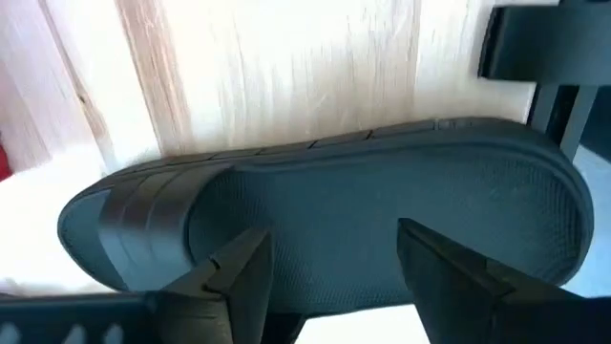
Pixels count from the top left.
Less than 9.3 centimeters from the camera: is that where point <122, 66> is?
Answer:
No.
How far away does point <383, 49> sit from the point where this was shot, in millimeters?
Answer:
128 millimeters.
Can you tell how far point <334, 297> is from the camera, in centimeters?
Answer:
16.6 centimeters.
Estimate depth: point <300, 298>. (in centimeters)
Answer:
17.0 centimeters.
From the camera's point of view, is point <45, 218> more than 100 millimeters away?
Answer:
Yes.
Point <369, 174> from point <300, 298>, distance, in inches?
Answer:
3.4 inches.
